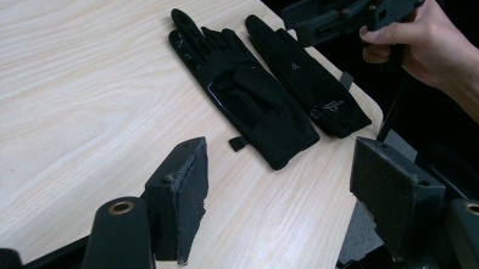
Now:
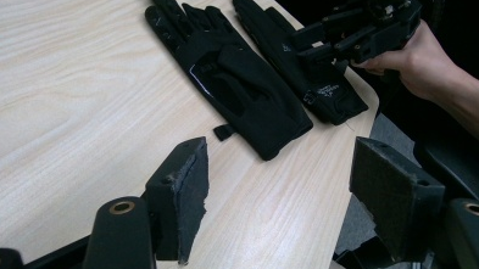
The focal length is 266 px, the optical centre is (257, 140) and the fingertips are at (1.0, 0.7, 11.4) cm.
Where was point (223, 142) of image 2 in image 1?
[237, 153]
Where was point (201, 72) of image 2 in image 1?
[218, 89]
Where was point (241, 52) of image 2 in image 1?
[254, 70]
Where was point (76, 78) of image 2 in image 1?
[110, 94]
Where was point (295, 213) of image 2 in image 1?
[303, 219]
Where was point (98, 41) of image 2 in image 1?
[128, 62]
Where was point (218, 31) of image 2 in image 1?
[233, 51]
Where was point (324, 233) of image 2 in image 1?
[330, 238]
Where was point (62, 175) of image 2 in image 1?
[100, 179]
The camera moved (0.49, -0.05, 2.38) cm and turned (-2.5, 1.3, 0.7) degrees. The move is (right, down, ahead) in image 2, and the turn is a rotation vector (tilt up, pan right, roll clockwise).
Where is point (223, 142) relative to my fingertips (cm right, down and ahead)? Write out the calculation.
Same point in image 1: (237, 153)
Lens distortion: small
Without the rotation = (237, 153) rotated by (2.5, -1.3, -0.7) degrees = (231, 142)
Shift in x = 231 − 223 = 8 px, too small to triangulate
Estimated depth ≈ 23.5 cm
Right of the camera = (x − centre x) × depth / focal length = (223 − 257) × 23.5 / 266 = -3.0 cm
Down from the camera = (y − centre y) × depth / focal length = (142 − 140) × 23.5 / 266 = 0.2 cm
Offset = (right, down, depth) − fingertips = (-3.0, 0.2, 23.5) − (1.0, 0.7, 11.4) = (-4.0, -0.5, 12.1) cm
Between the fingers? no
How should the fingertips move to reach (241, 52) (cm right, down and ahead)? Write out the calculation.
Same point in image 1: (254, 70)
Lens distortion: small
Without the rotation = (254, 70) rotated by (2.5, -1.3, -0.7) degrees = (247, 57)
Shift in x = 247 − 241 = 6 px, too small to triangulate
Estimated depth ≈ 28.5 cm
Right of the camera = (x − centre x) × depth / focal length = (241 − 257) × 28.5 / 266 = -1.7 cm
Down from the camera = (y − centre y) × depth / focal length = (52 − 140) × 28.5 / 266 = -9.4 cm
Offset = (right, down, depth) − fingertips = (-1.7, -9.4, 28.5) − (1.0, 0.7, 11.4) = (-2.7, -10.1, 17.1) cm
Between the fingers? no
